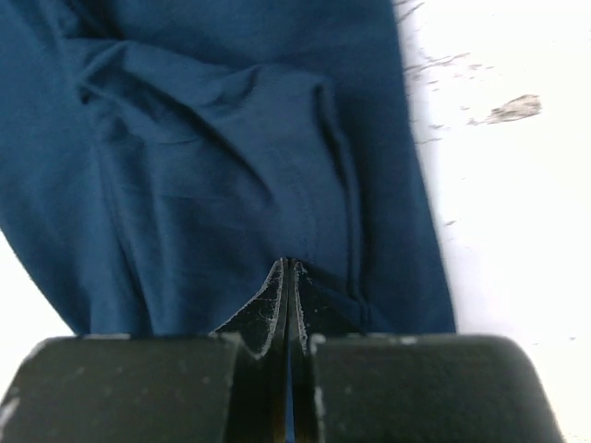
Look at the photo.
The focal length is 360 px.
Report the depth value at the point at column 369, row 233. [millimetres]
130 mm.

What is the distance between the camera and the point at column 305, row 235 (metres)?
0.134 m.

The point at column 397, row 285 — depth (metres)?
0.137 m.

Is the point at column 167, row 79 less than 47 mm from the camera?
No.

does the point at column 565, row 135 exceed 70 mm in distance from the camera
Yes.

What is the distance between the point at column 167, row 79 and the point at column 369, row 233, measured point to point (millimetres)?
83 mm.

